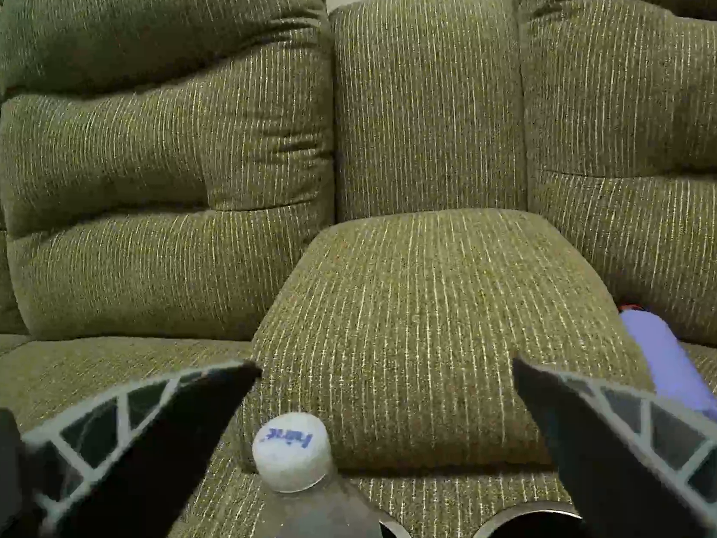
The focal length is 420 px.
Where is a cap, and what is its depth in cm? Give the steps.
Location: (292, 455)
Endpoints: (279, 415), (305, 488)
Span in pixels = √((305 - 279)² + (488 - 415)²) = 77 px
Actual span ≈ 3.5 cm
Depth = focal length × actual span / span in pixels = 420 × 3.5 / 77 = 19.1 cm
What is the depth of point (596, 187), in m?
0.513
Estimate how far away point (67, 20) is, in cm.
53.8
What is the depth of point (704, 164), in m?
0.473
